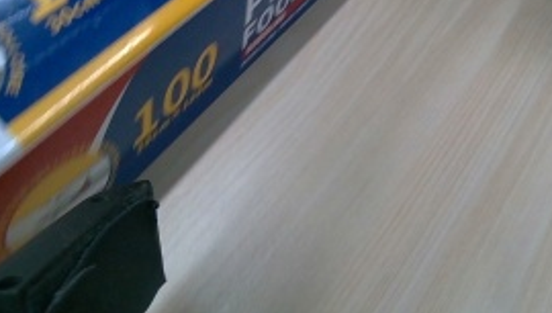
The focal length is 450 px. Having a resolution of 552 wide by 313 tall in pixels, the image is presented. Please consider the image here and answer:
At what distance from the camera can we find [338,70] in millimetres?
181

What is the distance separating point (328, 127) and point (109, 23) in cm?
8.5

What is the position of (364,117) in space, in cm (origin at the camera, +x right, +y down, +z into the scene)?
(3.5, -1.5, 17.3)

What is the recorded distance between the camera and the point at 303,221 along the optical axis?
14.9 cm

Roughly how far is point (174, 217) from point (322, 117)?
65 millimetres

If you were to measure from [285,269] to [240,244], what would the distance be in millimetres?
16

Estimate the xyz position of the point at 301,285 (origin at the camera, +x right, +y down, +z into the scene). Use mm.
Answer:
(8, 41, 139)

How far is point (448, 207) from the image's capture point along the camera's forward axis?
16.1 centimetres

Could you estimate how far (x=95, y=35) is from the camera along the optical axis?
4.22 inches

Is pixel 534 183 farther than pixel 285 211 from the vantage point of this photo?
Yes

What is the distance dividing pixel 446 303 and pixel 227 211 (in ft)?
0.262

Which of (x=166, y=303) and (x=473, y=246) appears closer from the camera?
(x=166, y=303)

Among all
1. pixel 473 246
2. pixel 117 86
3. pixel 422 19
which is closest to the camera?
pixel 117 86

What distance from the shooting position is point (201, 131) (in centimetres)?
15.8

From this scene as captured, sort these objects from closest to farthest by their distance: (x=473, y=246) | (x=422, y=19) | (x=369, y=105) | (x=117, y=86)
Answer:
(x=117, y=86), (x=473, y=246), (x=369, y=105), (x=422, y=19)

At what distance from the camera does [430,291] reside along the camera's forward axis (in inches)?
5.72

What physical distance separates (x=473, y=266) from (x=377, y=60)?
9.3 centimetres

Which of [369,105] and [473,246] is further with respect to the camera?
[369,105]

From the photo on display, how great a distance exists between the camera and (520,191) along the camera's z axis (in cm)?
17.1

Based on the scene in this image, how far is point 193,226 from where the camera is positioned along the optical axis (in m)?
0.143

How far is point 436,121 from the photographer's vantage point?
7.03 inches

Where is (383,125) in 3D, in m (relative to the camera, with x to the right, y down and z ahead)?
(0.043, -0.012, 0.173)
